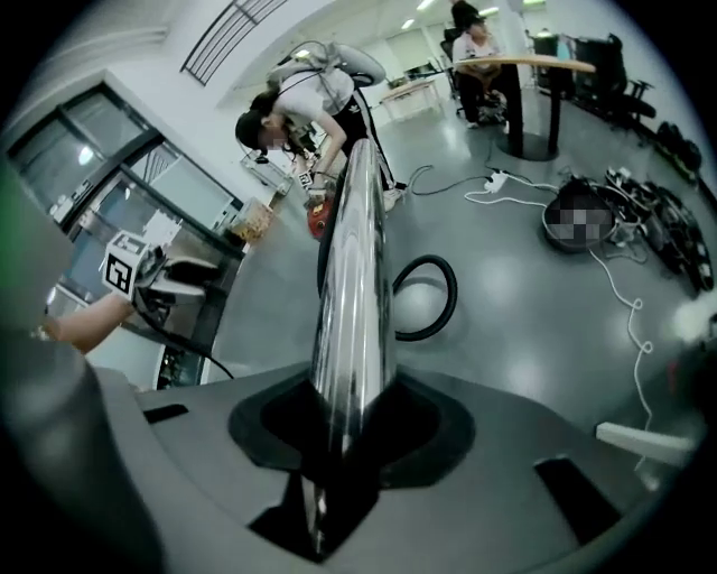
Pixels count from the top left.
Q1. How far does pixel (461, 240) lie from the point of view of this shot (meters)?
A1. around 0.85 meters

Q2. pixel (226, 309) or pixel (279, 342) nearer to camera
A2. pixel (279, 342)

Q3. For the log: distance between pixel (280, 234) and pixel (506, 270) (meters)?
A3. around 2.40 meters

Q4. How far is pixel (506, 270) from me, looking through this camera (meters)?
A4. around 0.65 meters

